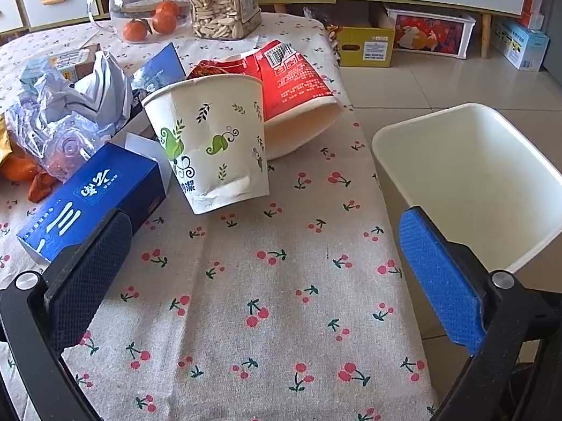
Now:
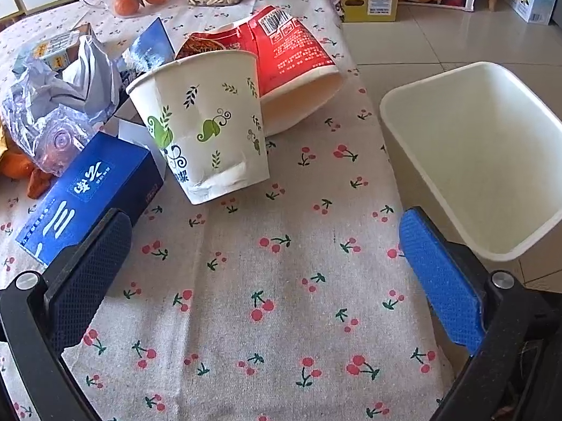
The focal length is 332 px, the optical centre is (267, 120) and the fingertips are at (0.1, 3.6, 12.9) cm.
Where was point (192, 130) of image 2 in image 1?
[201, 144]
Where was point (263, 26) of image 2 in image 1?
[268, 58]
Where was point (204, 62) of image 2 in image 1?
[217, 83]
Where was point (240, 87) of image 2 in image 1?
[248, 108]
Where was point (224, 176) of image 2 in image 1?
[228, 188]
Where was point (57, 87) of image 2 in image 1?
[72, 95]
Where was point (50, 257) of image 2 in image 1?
[51, 256]
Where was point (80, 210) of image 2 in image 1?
[85, 212]
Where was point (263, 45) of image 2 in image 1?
[268, 76]
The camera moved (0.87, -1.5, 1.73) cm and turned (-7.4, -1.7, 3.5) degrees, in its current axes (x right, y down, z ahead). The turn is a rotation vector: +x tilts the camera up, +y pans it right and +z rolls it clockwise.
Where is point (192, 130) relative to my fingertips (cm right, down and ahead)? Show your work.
Same point in image 1: (201, 144)
Lens distortion: small
Corrected for the turn = (201, 144) rotated by (7.4, 1.7, -3.5) degrees = (212, 105)
Parallax in y = 105 - 130 = -25 px
Pixels from centre = 105 - 120 = -15 px
Depth = (focal length · move down - pixels from centre · move ahead) / parallax = (332 · (-1.5) - (-15) · 1.73) / (-25) = (-498 - (-25.95)) / (-25) = -472.05 / (-25) = 18.9 cm
Right of the camera = (x - centre x) · depth / focal length = (192 - 267) · 18.9 / 332 = -4.3 cm
Down from the camera = (y - centre y) · depth / focal length = (130 - 120) · 18.9 / 332 = 0.6 cm
Offset = (right, down, depth) - fingertips = (-4.3, 0.6, 18.9) - (0.1, 3.6, 12.9) = (-4.4, -3.0, 6.0) cm
Would closing now pinch that exact spot? no
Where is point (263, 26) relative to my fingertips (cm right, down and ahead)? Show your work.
Same point in image 1: (268, 58)
Lens distortion: too large to triangulate
Depth by eye ≈ 26.9 cm
Right of the camera ≈ -0.3 cm
Down from the camera ≈ -7.8 cm
Offset = (right, down, depth) - fingertips = (-0.3, -7.8, 26.9) - (0.1, 3.6, 12.9) = (-0.4, -11.4, 14.0) cm
Would closing now pinch that exact spot? no
